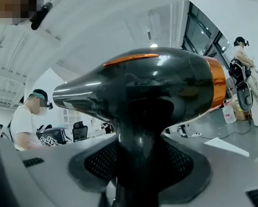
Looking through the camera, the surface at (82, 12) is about 1.0m away.
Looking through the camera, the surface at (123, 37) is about 4.8m away.
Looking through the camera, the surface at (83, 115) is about 4.6m away.
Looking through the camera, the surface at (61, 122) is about 3.2m away.
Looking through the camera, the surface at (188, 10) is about 2.4m away.
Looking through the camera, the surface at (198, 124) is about 2.7m away.
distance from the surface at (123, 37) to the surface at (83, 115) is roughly 5.0m
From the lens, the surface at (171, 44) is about 4.9m away.
